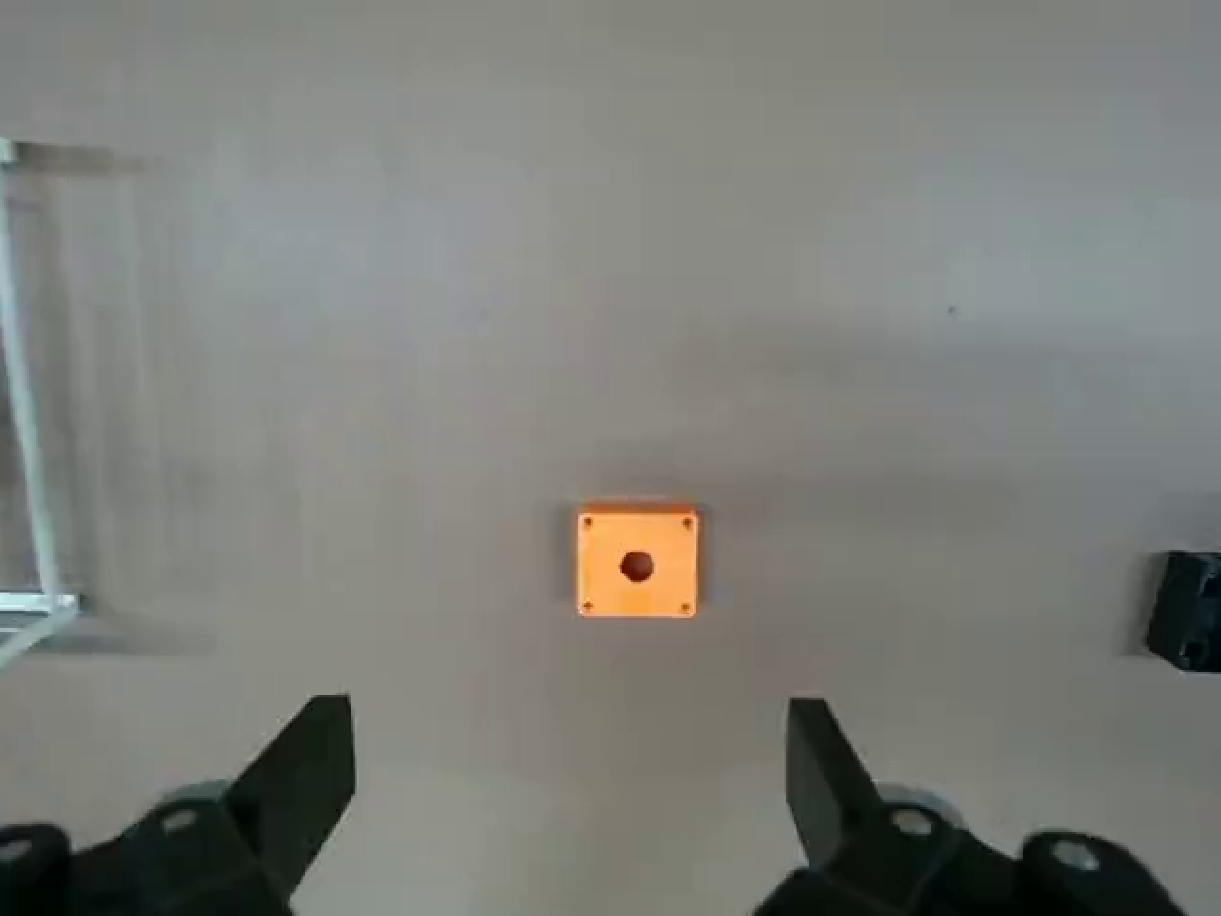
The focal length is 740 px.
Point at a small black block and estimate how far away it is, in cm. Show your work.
Location: (1185, 628)
Opposite edges: (1182, 552), (1182, 668)
Span in pixels = 668 − 552 = 116 px
Actual span ≈ 7.9 cm
Depth = focal length × actual span / span in pixels = 740 × 7.9 / 116 = 50.4 cm
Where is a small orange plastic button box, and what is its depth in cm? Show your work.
Location: (638, 552)
Opposite edges: (577, 561), (697, 561)
Span in pixels = 697 − 577 = 120 px
Actual span ≈ 7.7 cm
Depth = focal length × actual span / span in pixels = 740 × 7.7 / 120 = 47.5 cm
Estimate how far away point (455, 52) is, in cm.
44.2
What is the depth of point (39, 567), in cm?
51.4
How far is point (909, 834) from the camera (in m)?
0.092
